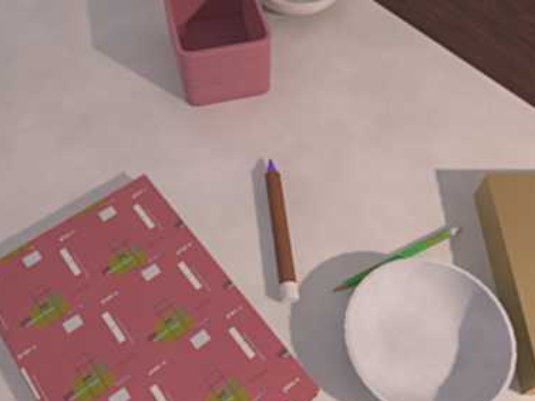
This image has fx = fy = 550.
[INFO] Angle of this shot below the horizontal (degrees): 58
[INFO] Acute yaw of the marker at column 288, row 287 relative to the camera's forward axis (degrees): 7
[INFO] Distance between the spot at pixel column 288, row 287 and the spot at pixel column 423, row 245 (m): 0.126
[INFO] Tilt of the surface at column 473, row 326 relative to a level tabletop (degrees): 40
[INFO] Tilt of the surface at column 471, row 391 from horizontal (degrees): 46
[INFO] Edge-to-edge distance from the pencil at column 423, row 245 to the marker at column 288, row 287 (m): 0.029
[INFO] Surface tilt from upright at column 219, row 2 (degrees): 0
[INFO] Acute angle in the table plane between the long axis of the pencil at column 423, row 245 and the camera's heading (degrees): 61
